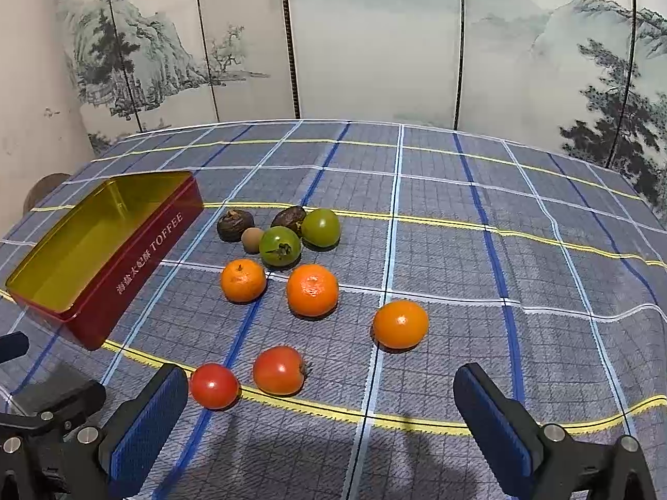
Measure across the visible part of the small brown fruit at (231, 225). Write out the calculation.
Real span ≈ 3.9 cm
Opposite edges: (220, 238), (246, 211)
Span in the image = sqrt((246 - 220)^2 + (238 - 211)^2) = 37 px
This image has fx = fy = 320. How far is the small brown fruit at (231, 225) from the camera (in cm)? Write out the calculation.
Distance from the camera = focal length * real span / span in the image = 320 * 3.9 / 37 = 33.7 cm
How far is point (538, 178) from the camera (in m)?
0.401
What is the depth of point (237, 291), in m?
0.247
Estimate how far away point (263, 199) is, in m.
0.379
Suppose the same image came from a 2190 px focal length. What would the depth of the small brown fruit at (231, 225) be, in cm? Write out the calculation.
Distance from the camera = focal length * real span / span in the image = 2190 * 3.9 / 37 = 230.8 cm
